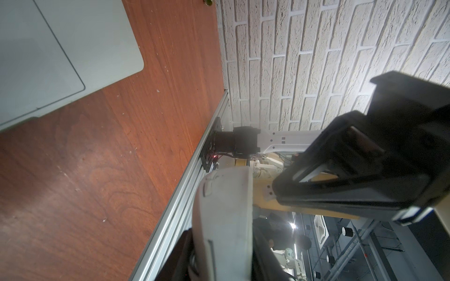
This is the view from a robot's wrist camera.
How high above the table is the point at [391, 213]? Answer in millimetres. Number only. 250
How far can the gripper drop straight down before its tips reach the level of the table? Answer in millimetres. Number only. 130
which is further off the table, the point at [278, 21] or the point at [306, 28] point at [306, 28]
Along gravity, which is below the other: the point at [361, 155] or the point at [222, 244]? point at [222, 244]
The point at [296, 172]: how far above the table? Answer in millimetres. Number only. 182
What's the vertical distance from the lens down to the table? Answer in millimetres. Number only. 152
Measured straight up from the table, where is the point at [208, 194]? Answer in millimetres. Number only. 127
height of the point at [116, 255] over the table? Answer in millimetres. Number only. 0
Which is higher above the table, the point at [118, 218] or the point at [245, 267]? point at [245, 267]
